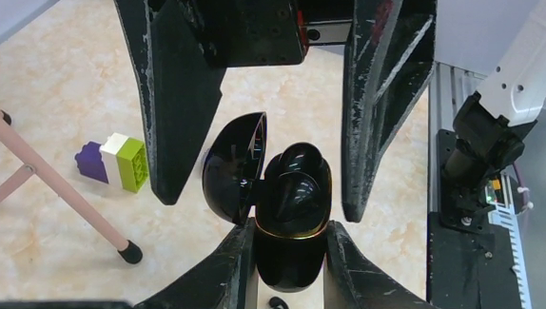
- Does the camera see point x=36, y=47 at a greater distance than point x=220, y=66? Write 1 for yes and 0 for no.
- 1
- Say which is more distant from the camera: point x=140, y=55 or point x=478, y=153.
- Point x=478, y=153.
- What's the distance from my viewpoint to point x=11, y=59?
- Approx. 66.1 centimetres.
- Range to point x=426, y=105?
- Approx. 73.1 centimetres.
